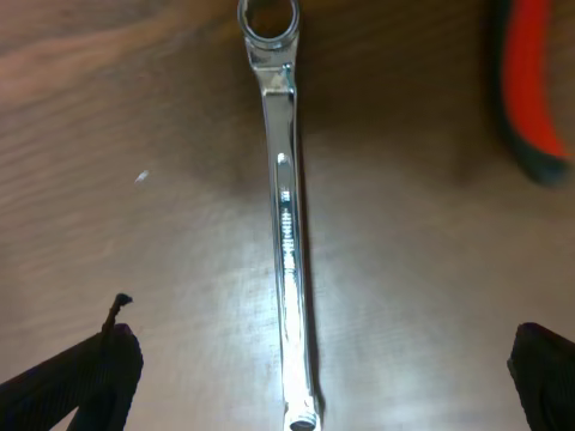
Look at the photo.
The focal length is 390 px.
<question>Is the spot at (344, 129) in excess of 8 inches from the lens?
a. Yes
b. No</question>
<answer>b. No</answer>
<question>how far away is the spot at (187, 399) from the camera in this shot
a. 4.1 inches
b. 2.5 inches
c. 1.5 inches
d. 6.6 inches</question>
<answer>d. 6.6 inches</answer>
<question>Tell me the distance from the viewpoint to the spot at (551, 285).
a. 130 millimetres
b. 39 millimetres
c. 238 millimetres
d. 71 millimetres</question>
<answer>a. 130 millimetres</answer>
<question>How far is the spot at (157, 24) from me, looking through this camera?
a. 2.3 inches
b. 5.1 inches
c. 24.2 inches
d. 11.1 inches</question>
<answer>b. 5.1 inches</answer>
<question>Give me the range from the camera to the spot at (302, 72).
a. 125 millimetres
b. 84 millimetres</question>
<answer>a. 125 millimetres</answer>
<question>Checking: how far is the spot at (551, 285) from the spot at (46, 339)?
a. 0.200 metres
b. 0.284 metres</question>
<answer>a. 0.200 metres</answer>
